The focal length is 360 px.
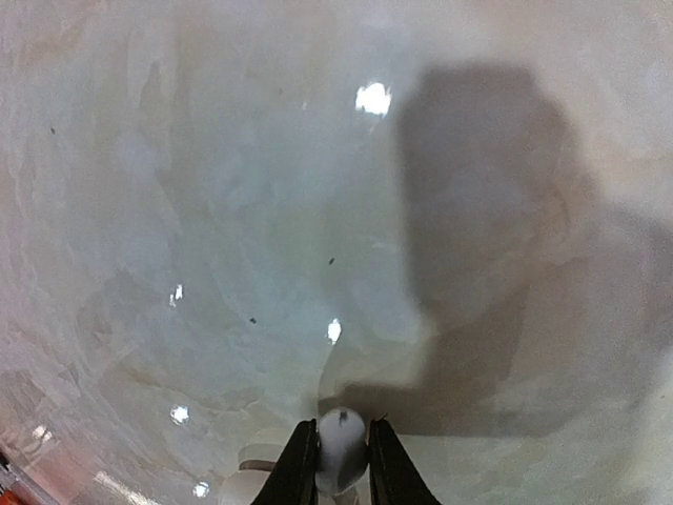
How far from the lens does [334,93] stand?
7.3 cm

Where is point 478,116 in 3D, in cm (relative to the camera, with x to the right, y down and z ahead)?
(2.9, -2.8, 6.7)

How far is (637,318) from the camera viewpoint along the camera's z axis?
0.070m

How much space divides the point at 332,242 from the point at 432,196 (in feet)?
0.083

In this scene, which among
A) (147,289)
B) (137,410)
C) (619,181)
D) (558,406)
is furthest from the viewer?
(137,410)

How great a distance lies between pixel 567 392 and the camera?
0.081 meters

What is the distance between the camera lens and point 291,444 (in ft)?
0.253

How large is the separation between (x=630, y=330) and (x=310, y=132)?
9.6cm

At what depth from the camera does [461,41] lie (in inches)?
2.47

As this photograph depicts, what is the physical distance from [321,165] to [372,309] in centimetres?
3.6

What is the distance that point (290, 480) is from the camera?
0.208ft

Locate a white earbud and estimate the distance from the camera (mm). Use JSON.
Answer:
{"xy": [341, 444], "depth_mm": 82}

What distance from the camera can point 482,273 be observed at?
77mm

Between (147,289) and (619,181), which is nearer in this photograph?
(619,181)

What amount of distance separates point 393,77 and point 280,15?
0.100 feet

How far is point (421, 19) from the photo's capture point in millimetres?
63

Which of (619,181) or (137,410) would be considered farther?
(137,410)

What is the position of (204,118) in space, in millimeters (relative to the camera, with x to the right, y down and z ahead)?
(-33, -33, 81)
